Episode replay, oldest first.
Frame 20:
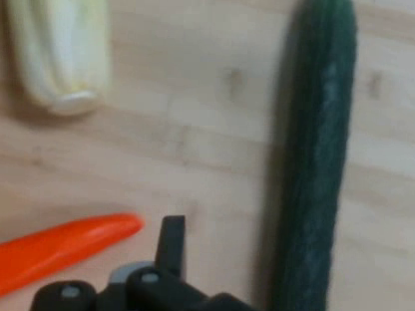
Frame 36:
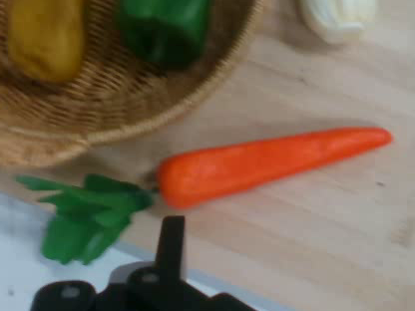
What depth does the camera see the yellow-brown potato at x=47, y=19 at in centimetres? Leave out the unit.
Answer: 42.3
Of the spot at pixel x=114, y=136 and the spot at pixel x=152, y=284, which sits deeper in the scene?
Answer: spot at pixel x=114, y=136
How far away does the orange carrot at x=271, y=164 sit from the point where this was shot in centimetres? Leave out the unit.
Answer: 42.6
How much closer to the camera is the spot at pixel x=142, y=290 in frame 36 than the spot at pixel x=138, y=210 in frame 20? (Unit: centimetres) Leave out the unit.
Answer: 25.5
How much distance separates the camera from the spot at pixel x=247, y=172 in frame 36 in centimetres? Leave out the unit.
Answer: 42.4
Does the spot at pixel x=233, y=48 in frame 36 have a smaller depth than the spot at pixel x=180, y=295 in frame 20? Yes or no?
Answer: no
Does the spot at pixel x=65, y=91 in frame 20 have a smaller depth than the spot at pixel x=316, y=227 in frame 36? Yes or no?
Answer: yes
